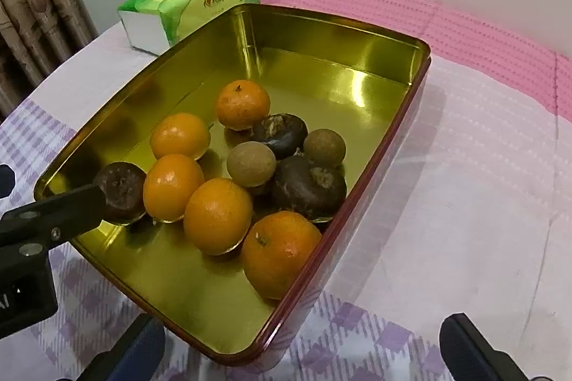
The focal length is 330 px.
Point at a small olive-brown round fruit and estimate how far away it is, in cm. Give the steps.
Position in the image: (250, 161)
Edge pixels: (230, 175), (273, 153)
Apparent size = sqrt((273 - 230)**2 + (175 - 153)**2) = 48 px
Physical size ~ 2.5 cm
Distance = focal length * physical size / apparent size = 330 * 2.5 / 48 = 17.2 cm
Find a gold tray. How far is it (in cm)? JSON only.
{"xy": [348, 76], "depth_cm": 25.0}
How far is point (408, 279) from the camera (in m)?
0.168
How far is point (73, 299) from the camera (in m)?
0.171
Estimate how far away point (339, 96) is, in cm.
23.9
